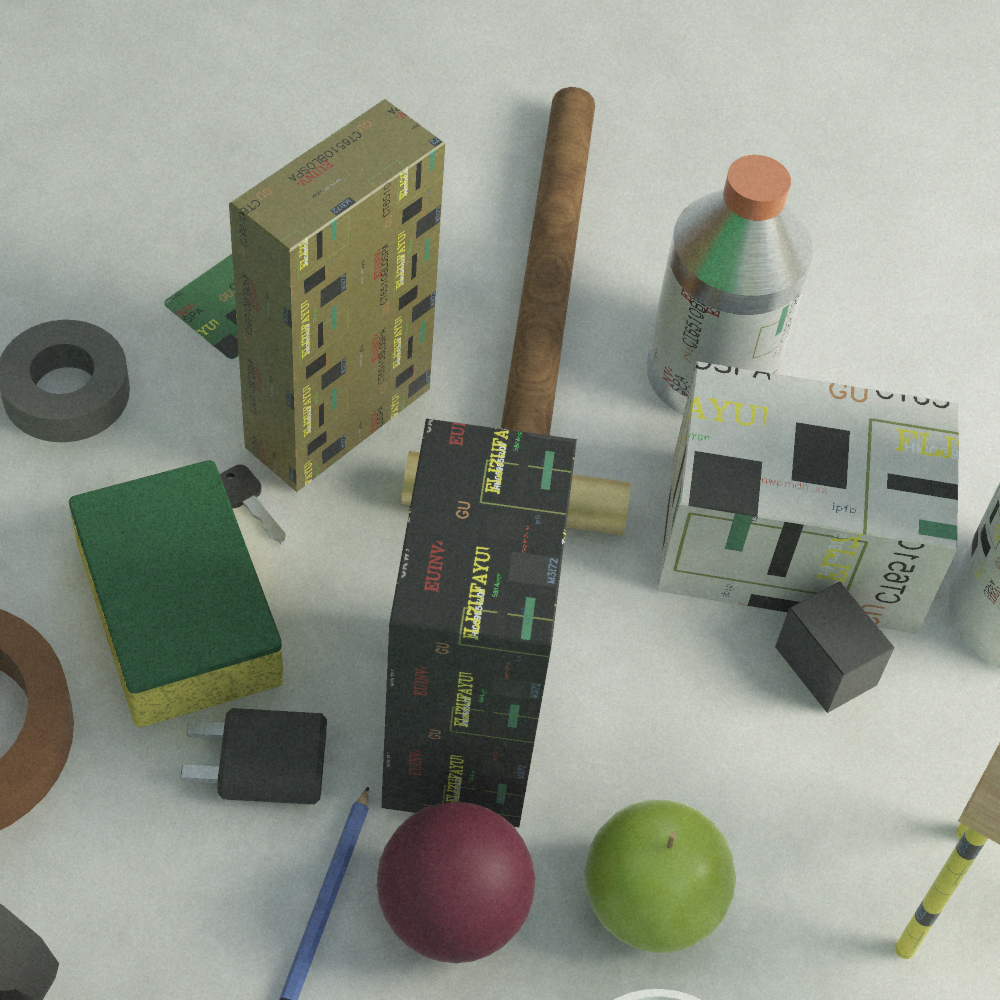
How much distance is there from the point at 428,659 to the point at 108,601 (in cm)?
19.2

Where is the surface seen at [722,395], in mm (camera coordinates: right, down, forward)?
(106, -50, 928)

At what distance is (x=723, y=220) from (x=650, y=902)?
32.4 cm

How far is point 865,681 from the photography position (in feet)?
3.004

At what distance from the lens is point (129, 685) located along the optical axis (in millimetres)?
861

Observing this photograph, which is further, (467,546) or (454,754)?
(454,754)

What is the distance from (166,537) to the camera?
35.65 inches

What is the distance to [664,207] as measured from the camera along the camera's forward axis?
1.099 m

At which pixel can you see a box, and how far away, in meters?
(811, 494), 0.898 meters

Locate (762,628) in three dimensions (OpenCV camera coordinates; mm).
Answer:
(127, 62, 945)

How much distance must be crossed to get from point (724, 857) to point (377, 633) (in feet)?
0.676

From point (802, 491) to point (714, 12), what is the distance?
0.417 m

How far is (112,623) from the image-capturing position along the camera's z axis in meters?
0.877

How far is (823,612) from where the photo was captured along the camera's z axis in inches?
35.78

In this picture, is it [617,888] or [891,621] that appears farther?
[891,621]

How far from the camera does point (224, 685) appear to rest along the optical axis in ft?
2.910

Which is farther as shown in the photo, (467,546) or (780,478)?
(780,478)

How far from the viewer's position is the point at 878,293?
3.521 feet

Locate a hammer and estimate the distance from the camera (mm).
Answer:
(550, 309), 1018 mm
